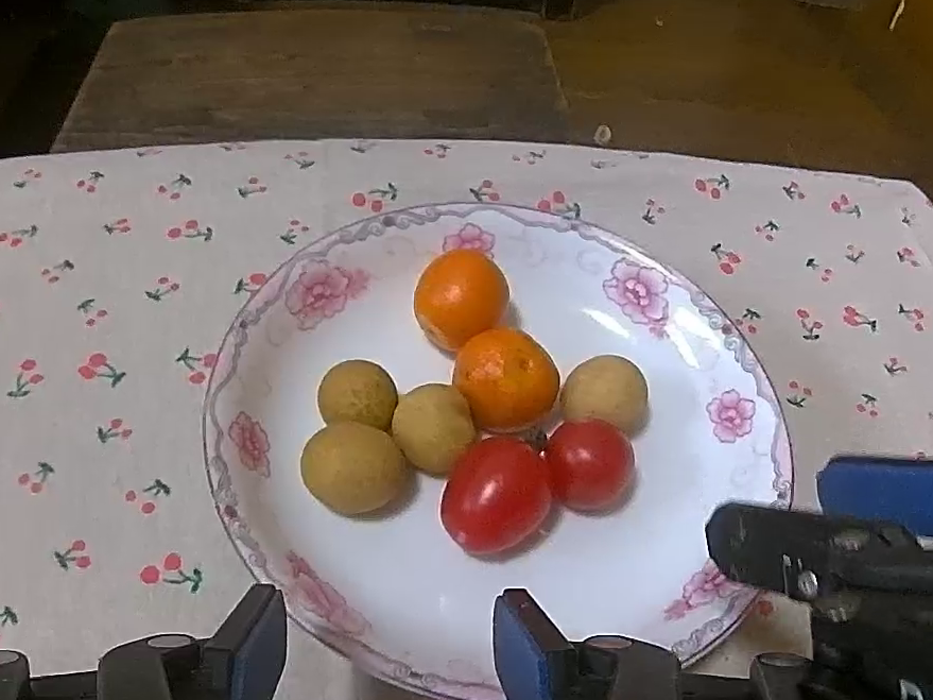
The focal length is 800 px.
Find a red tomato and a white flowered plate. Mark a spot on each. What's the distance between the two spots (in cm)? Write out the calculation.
Red tomato: pixel (494, 504), depth: about 22.4 cm
White flowered plate: pixel (382, 590), depth: about 23.0 cm
Difference across the image: about 4.1 cm
Depth difference = 23.0 - 22.4 = 0.6 cm
Straight-line distance = sqrt(difference across the image^2 + depth difference^2) = sqrt(4.1^2 + 0.6^2) = 4.1 cm
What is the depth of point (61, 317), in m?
0.29
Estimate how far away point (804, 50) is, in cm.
101.0
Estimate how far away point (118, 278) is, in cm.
30.6
